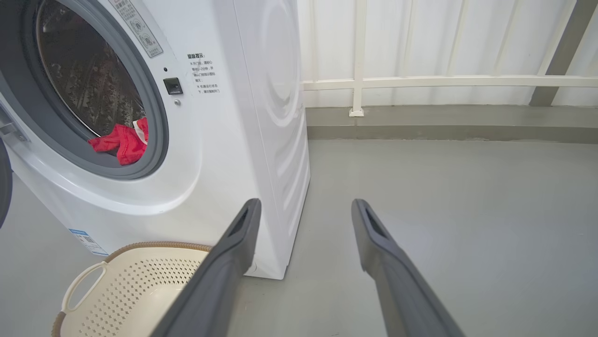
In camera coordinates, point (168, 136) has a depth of 0.38 m.
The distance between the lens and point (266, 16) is 0.37 m.
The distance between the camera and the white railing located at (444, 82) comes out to 1.08 m.
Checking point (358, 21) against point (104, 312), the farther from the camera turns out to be point (358, 21).
